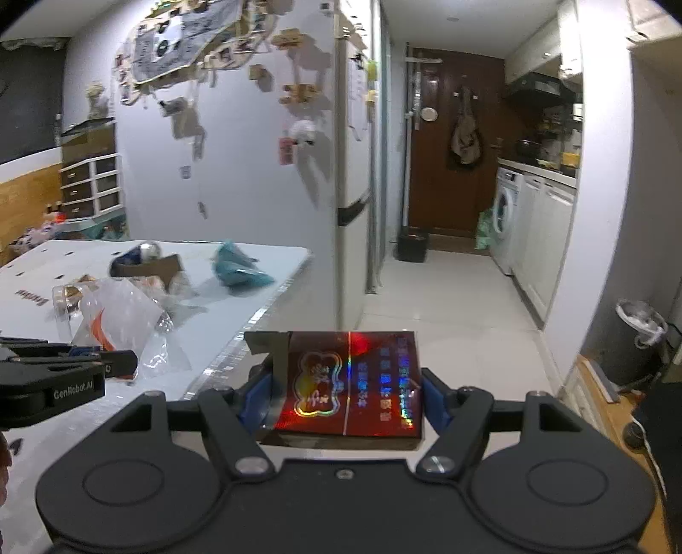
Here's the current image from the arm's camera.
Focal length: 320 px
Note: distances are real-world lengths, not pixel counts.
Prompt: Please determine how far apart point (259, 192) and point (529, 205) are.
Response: about 1728 mm

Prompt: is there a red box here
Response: yes

